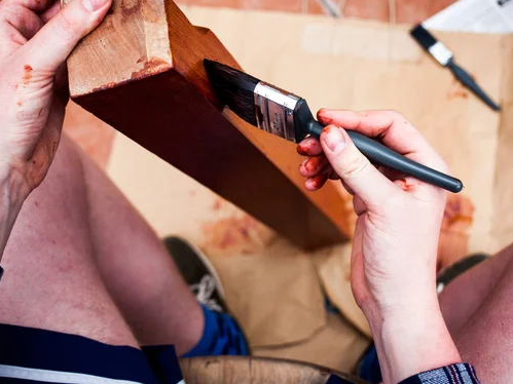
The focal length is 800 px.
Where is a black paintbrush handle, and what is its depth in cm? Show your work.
Location: (395, 160)
Edge pixels: (308, 123), (461, 189)
Size in pixels = sqrt((461 - 308)^2 + (189 - 123)^2) = 167 px
True size: about 13.8 cm
Depth = focal length * true size / size in pixels = 800 * 13.8 / 167 = 66.1 cm
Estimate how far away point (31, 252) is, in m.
0.78
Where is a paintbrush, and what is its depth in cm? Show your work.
Location: (301, 121)
Edge pixels: (209, 76), (460, 189)
Size in pixels = sqrt((460 - 209)^2 + (189 - 76)^2) = 275 px
True size: about 22.0 cm
Depth = focal length * true size / size in pixels = 800 * 22.0 / 275 = 64.0 cm
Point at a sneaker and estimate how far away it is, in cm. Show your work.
Location: (197, 273)
Edge pixels: (171, 236), (225, 312)
Size in pixels = sqrt((225 - 171)^2 + (312 - 236)^2) = 93 px
True size: about 13.3 cm
Depth = focal length * true size / size in pixels = 800 * 13.3 / 93 = 114.4 cm
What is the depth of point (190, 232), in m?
1.20
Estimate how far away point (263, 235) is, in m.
1.17
